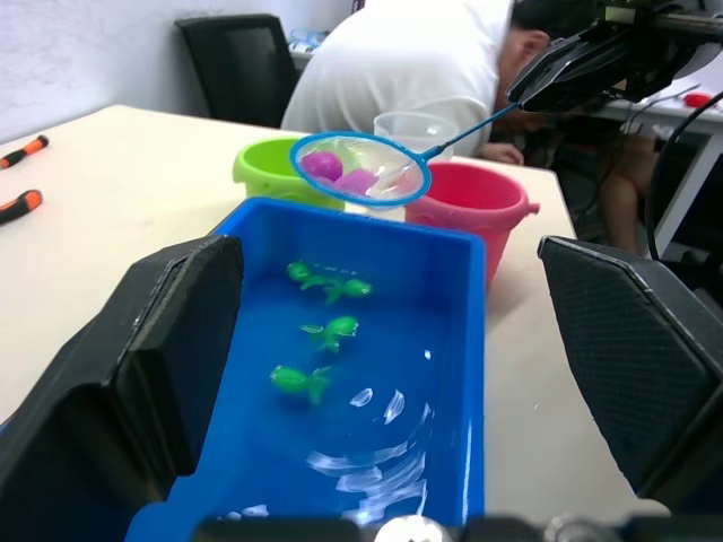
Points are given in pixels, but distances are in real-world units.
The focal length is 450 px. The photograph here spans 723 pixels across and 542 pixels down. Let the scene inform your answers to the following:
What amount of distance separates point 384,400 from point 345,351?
0.048m

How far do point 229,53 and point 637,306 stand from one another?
1.123 m

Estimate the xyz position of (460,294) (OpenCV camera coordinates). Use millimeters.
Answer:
(69, 16, 306)

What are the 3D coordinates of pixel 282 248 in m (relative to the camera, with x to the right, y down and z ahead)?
(-0.063, -0.017, 0.356)

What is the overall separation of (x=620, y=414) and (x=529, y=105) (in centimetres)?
25.3

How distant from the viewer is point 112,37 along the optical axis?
2.547 ft

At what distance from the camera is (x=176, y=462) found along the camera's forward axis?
2.64 inches

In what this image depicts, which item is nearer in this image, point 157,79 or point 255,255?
point 255,255

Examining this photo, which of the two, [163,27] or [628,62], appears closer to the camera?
[628,62]

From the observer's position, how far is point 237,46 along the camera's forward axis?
1.035 meters

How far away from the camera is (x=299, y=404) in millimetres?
264

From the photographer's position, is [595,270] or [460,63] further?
[460,63]

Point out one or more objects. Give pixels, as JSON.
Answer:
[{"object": "wide clear plastic cup", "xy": [415, 129]}]

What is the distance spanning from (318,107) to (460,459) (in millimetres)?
790

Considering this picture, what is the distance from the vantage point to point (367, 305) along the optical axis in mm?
348

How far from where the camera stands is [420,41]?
82.3 centimetres

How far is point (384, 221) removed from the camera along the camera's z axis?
330mm

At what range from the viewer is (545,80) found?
261mm
